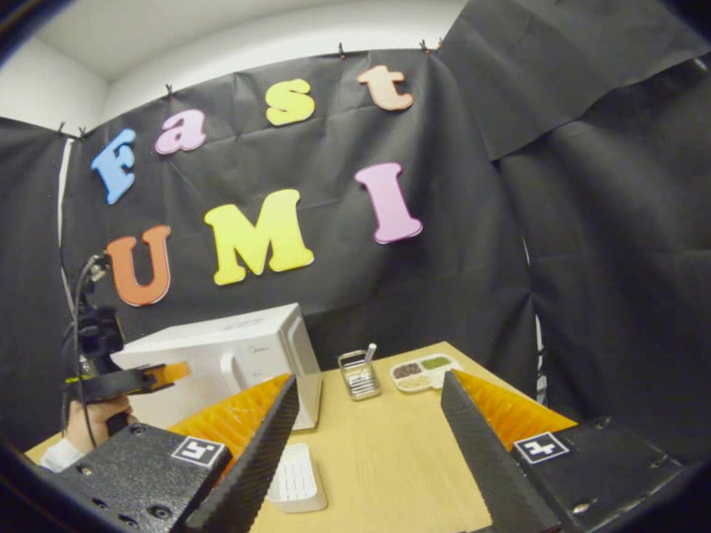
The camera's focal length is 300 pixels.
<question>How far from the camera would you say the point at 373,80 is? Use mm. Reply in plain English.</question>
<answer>The depth of the point at 373,80 is 1001 millimeters.</answer>
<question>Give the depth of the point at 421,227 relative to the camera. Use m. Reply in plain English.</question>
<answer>In camera coordinates, the point at 421,227 has a depth of 0.974 meters.</answer>
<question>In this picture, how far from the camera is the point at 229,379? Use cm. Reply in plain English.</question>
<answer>The estimated depth of the point at 229,379 from the camera is 44.7 centimeters.</answer>
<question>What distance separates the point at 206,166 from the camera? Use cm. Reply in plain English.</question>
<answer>The point at 206,166 has a depth from the camera of 93.5 centimeters.</answer>
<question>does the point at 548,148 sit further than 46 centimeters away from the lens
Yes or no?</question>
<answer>yes</answer>
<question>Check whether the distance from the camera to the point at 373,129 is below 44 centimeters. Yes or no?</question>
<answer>no</answer>
